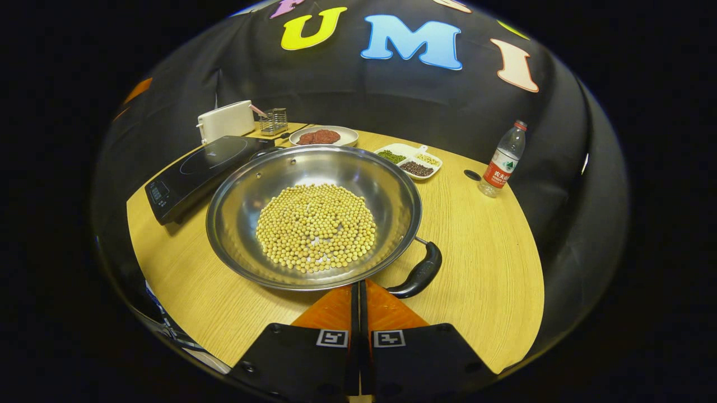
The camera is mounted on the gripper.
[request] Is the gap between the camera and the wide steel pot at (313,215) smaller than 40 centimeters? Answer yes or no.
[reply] Yes
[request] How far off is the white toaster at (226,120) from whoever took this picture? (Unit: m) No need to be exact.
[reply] I'd say 0.42 meters.
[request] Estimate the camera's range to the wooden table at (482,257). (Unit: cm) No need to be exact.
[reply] It's roughly 23 centimeters from the lens.
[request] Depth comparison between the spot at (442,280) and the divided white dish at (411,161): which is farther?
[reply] Farther: the divided white dish at (411,161)
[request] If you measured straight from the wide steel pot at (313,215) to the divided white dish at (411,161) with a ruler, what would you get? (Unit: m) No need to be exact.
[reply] approx 0.32 meters
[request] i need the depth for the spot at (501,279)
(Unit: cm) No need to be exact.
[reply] Approximately 19 centimeters.
